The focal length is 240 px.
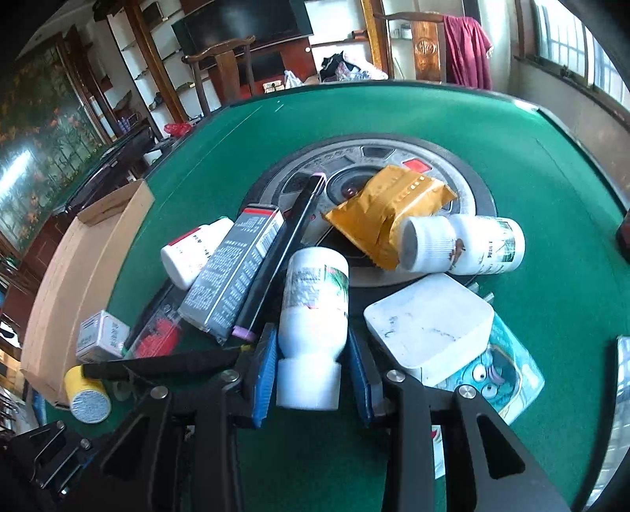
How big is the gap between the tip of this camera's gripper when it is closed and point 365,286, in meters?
0.042

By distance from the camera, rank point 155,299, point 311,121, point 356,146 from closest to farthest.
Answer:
1. point 155,299
2. point 356,146
3. point 311,121

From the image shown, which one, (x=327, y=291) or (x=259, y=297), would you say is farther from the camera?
(x=259, y=297)

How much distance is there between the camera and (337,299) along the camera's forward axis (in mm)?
110

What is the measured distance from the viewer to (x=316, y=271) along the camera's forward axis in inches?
4.51

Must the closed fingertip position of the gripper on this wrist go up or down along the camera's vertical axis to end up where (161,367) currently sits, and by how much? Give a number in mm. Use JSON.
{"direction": "down", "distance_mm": 25}

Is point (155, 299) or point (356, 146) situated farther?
point (356, 146)

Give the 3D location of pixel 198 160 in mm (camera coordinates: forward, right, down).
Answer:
(335, -184, -171)

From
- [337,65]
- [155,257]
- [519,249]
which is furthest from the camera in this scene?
[337,65]

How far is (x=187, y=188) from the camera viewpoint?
0.287 metres

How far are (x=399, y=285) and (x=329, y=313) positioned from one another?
0.187 ft

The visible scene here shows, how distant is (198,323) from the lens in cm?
12.6

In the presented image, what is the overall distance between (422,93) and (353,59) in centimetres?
139.5

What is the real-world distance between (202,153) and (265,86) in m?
1.976

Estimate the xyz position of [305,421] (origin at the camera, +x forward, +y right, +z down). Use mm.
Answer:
(107, -4, 80)

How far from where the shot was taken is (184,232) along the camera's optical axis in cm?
22.4

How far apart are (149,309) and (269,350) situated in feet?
0.418

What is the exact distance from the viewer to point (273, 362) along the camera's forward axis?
0.097 metres

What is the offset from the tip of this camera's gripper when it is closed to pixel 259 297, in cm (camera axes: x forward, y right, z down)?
(1.4, -3.3, -1.8)

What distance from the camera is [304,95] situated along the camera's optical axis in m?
0.437

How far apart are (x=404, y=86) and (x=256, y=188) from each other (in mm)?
423

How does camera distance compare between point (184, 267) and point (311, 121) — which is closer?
point (184, 267)

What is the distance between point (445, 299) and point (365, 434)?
0.248ft

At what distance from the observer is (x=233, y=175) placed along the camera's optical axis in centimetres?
26.9

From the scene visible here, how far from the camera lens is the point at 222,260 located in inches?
5.75

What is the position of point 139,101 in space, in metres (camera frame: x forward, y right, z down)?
(1.872, -2.117, -2.032)

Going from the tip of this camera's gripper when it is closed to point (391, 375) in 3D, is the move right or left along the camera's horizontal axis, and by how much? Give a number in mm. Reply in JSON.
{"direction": "right", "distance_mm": 26}
